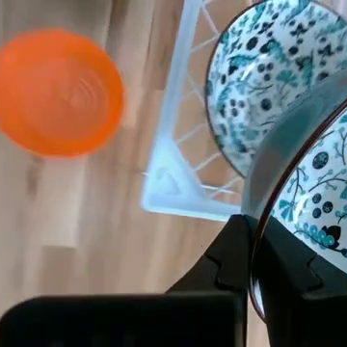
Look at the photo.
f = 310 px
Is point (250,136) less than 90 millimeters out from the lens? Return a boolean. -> False
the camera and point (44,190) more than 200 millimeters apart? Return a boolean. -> True
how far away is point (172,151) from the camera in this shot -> Depth: 235 millimeters.
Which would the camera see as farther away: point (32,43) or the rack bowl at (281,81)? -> Looks like point (32,43).
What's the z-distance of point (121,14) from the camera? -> I'd say 358 millimeters.
